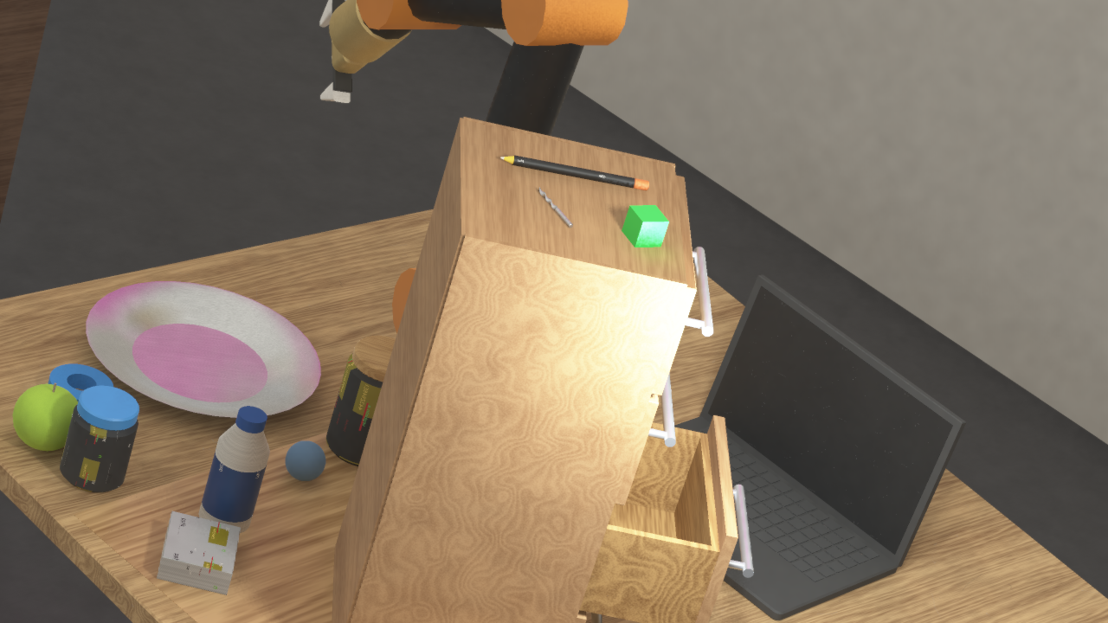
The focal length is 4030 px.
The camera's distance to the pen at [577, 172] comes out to 12.7 feet.
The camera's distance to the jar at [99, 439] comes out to 13.4 feet.
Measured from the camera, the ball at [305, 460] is 13.9 feet away.
